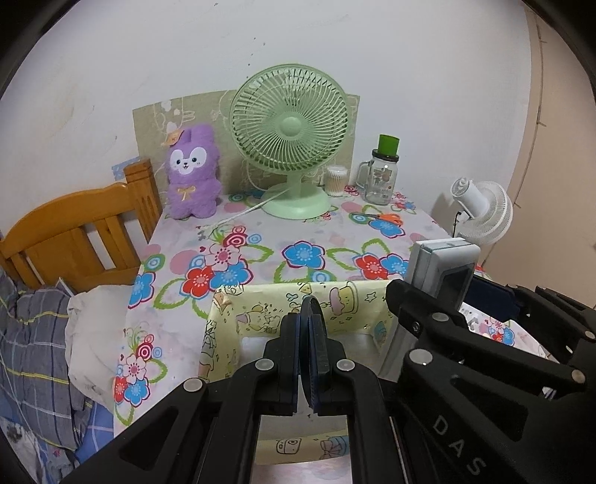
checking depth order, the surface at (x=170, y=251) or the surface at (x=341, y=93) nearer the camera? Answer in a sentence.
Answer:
That would be the surface at (x=341, y=93).
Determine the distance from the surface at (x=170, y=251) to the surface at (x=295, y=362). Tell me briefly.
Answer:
Around 41.7 centimetres, point to point.
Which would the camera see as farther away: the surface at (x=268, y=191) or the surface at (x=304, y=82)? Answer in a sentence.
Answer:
The surface at (x=268, y=191) is the farther one.
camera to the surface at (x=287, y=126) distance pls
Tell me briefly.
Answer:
Roughly 32.7 centimetres from the viewpoint.
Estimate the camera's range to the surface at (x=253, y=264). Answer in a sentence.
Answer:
I'd say 38.6 centimetres.
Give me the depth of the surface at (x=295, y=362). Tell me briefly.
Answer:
Roughly 8.0 centimetres.
